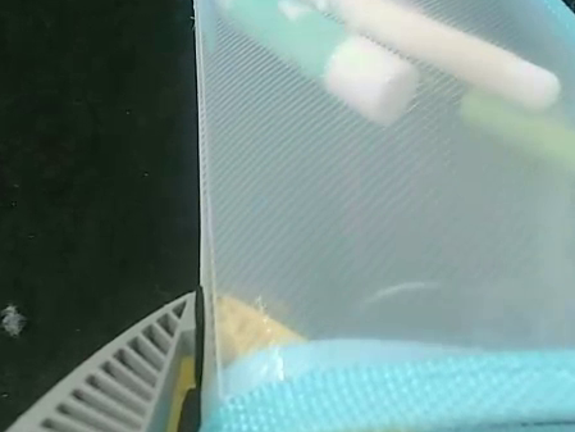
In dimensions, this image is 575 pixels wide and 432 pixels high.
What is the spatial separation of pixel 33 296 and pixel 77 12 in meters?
0.125

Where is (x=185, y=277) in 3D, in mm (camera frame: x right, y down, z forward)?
(-45, 27, 252)

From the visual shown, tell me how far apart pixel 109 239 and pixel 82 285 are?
2.2 cm

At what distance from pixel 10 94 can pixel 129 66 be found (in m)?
0.052

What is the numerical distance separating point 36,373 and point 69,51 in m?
0.138

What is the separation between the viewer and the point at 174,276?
0.251 m

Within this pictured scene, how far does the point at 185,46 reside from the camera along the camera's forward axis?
26.2 cm

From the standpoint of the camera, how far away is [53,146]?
0.247m

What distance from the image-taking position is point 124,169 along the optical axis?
0.821 feet

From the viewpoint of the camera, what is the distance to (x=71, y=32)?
0.830 feet

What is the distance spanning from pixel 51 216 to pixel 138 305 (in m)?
0.053

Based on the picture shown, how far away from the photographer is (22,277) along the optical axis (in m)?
0.242

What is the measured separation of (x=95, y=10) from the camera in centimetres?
25.6

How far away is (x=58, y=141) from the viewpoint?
0.812 ft

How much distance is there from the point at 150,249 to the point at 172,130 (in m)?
0.053

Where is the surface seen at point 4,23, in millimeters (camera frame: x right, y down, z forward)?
(-122, -83, 250)

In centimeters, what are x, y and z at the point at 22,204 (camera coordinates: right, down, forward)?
(-11.3, -0.5, 24.4)

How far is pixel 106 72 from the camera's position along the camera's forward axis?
0.253 metres
